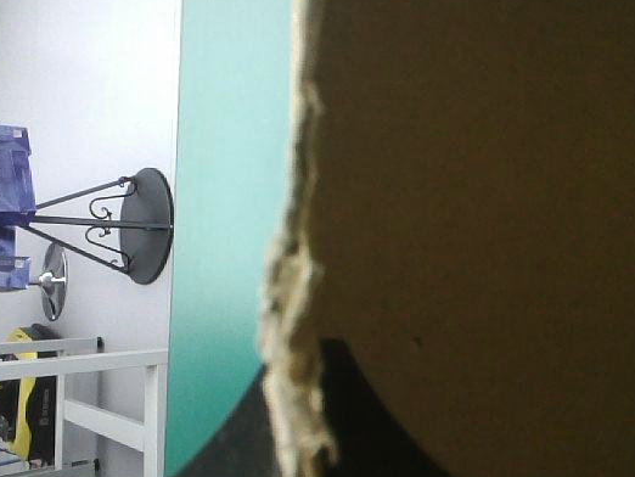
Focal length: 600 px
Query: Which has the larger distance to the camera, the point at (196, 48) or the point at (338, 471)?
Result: The point at (196, 48).
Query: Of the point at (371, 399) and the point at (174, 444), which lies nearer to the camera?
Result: The point at (371, 399).
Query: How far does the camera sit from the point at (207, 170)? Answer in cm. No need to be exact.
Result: Approx. 58 centimeters.
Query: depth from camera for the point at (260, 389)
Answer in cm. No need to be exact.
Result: Approx. 10 centimeters.
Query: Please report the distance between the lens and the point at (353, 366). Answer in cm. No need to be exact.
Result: Approx. 10 centimeters.
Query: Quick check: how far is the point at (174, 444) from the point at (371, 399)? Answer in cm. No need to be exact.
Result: Approx. 56 centimeters.
